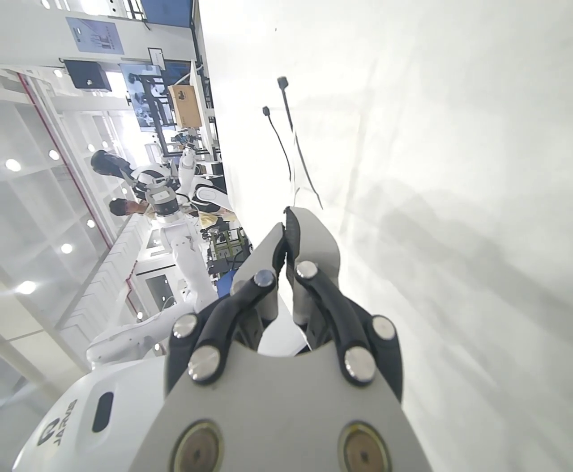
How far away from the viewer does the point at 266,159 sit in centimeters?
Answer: 28.3 centimeters
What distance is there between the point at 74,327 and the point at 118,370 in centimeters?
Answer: 504.7 centimeters
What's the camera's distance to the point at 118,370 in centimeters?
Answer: 45.8 centimeters
